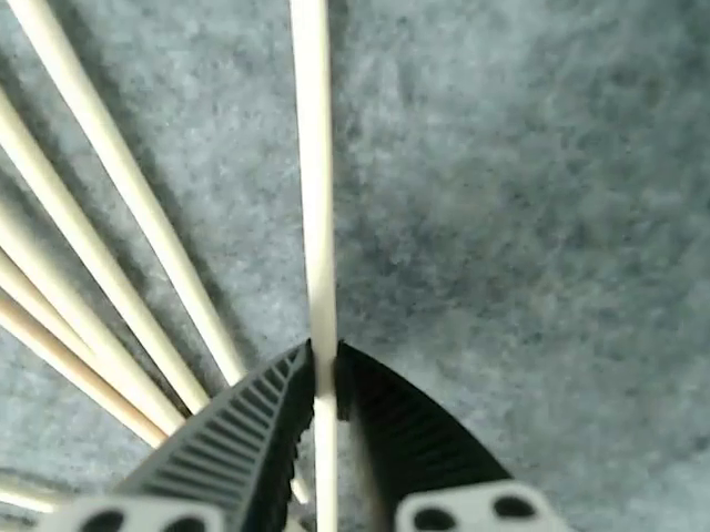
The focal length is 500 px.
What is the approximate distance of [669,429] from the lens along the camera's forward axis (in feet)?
0.443

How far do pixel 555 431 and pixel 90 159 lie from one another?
5.30 inches

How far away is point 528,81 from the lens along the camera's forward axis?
94mm

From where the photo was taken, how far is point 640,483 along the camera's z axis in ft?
0.481

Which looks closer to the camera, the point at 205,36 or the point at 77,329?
the point at 205,36

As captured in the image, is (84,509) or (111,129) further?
(111,129)

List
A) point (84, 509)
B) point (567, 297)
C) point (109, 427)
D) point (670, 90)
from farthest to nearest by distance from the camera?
1. point (109, 427)
2. point (567, 297)
3. point (670, 90)
4. point (84, 509)

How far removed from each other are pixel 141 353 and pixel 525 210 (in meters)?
0.104

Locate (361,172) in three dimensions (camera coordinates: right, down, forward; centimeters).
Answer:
(0.2, -2.0, 10.5)

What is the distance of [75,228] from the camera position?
0.114 meters

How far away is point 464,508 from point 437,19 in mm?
81

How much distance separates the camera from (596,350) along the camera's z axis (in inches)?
4.87

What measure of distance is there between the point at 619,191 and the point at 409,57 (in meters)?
0.051

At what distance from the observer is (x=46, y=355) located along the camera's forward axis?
0.439ft

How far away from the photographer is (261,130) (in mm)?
102

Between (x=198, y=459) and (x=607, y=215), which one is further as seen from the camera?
(x=607, y=215)

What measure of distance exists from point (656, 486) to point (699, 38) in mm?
123

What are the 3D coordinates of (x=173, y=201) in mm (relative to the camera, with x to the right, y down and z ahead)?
(-40, -14, 112)

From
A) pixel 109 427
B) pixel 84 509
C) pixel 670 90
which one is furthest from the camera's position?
pixel 109 427

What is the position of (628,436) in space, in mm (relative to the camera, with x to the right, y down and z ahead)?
(75, 47, 137)

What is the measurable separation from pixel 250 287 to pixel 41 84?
60 millimetres

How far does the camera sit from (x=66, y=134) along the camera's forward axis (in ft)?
0.347

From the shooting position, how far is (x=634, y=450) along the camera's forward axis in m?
0.140
